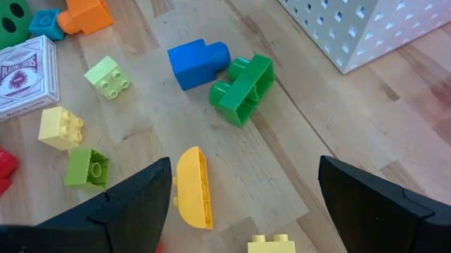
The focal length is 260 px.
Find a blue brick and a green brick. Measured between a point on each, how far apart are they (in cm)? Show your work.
Blue brick: pixel (199, 60), depth ~ 24.8 cm
Green brick: pixel (106, 77), depth ~ 25.7 cm
Offset across the image ~ 9.6 cm
Depth offset = 25.7 - 24.8 = 0.9 cm
Total distance = sqrt(offset across the image**2 + depth offset**2) = sqrt(9.6**2 + 0.9**2) = 9.6 cm
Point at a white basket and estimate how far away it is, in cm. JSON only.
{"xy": [360, 22], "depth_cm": 20.0}
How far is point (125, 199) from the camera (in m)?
0.069
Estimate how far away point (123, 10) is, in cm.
33.8
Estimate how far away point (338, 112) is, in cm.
24.1
